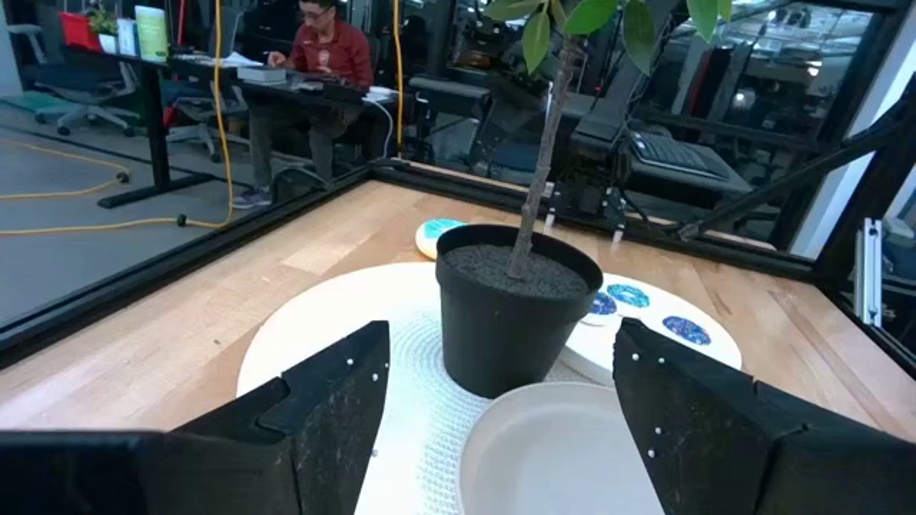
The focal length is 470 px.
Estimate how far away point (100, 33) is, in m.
2.128
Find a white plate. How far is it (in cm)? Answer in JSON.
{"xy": [551, 462], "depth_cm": 29.3}
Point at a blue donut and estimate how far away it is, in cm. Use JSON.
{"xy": [679, 324], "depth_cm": 45.4}
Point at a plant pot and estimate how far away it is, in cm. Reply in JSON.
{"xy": [507, 328], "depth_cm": 30.0}
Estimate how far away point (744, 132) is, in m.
3.199
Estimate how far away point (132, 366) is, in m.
0.313
